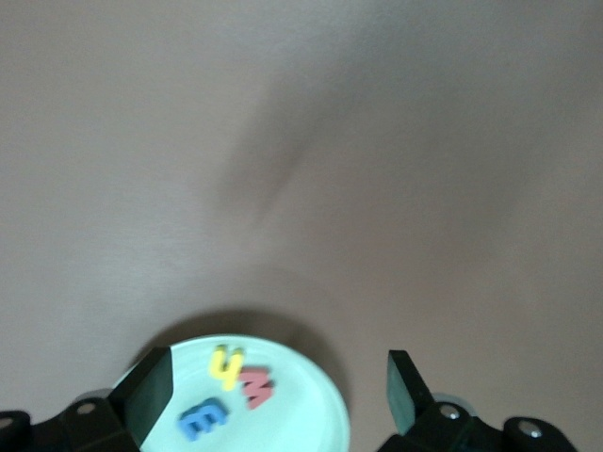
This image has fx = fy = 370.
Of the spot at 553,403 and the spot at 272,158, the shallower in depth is the spot at 272,158.
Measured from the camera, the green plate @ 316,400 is 31 cm away.
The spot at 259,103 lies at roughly 26 cm from the camera.
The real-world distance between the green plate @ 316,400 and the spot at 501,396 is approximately 18 cm.
